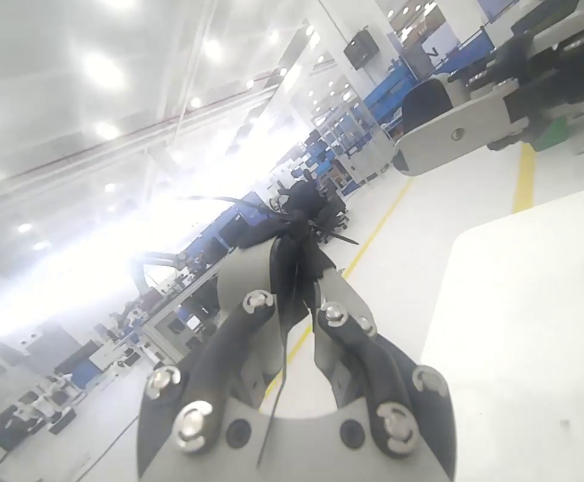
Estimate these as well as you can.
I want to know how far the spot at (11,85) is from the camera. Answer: approx. 23.3 feet
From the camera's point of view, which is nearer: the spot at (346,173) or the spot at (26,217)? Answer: the spot at (346,173)
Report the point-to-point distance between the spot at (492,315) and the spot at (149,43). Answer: approx. 34.5 feet
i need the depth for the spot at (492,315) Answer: approx. 1.4 feet
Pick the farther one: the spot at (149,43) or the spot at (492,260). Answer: the spot at (149,43)
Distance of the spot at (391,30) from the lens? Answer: approx. 21.0 feet
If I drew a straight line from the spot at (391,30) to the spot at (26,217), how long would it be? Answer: approx. 46.7 feet
